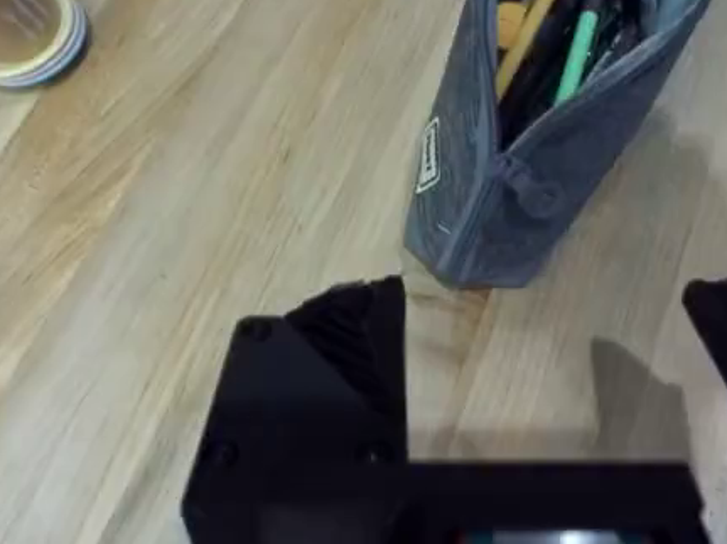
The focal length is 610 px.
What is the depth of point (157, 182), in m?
0.38
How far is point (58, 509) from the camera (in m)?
0.32
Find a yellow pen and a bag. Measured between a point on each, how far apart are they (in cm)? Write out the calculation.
Yellow pen: at (530, 22), depth ≈ 35.1 cm
Bag: at (547, 159), depth ≈ 28.6 cm
Difference across the image ≈ 8.8 cm
Depth difference = 35.1 - 28.6 = 6.5 cm
Straight-line distance = √(difference across the image² + depth difference²) = √(8.8² + 6.5²) = 10.9 cm
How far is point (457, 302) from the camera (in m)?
0.34
